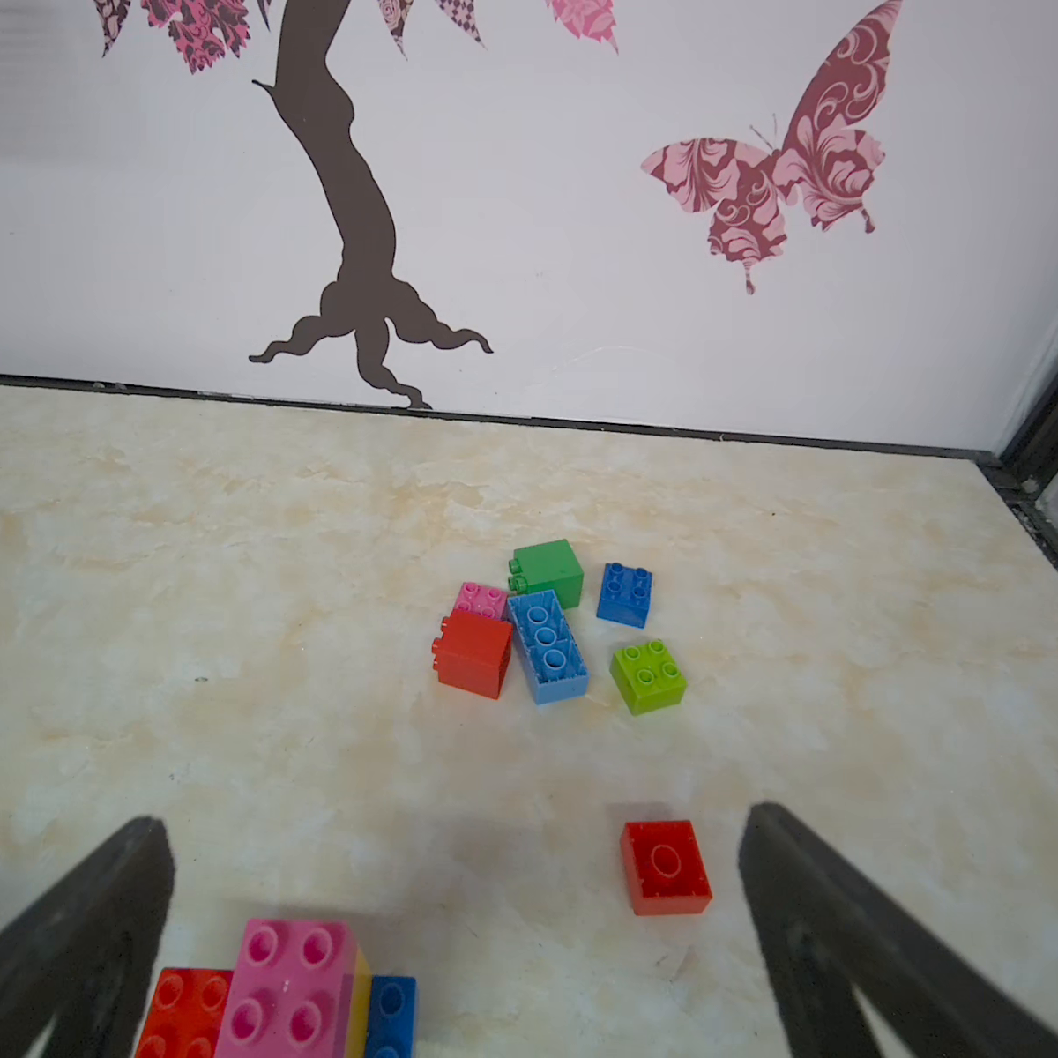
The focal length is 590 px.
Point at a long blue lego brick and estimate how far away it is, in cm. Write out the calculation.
Location: (557, 674)
Opposite edges: (525, 595), (565, 698)
Size in the image = √((565 - 525)² + (698 - 595)²) = 110 px
Physical size ≈ 6.6 cm
Depth = focal length × physical size / size in the image = 590 × 6.6 / 110 = 35.4 cm
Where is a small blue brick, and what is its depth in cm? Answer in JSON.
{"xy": [628, 585], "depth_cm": 40.1}
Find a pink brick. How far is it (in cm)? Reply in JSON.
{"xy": [487, 600], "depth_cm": 39.1}
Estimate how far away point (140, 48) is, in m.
0.479
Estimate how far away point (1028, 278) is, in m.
0.482
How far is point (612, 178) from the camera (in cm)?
48.6
